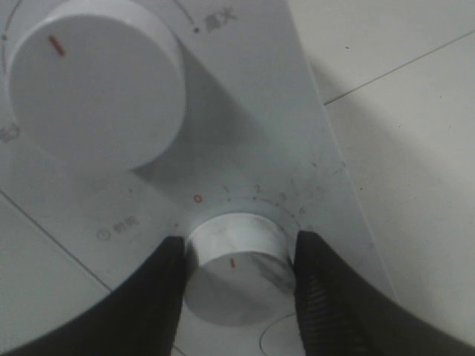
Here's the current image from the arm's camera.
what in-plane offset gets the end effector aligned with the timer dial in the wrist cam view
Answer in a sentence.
The gripper is lined up with the timer dial once it moves 0.1 cm left and 0.4 cm down.
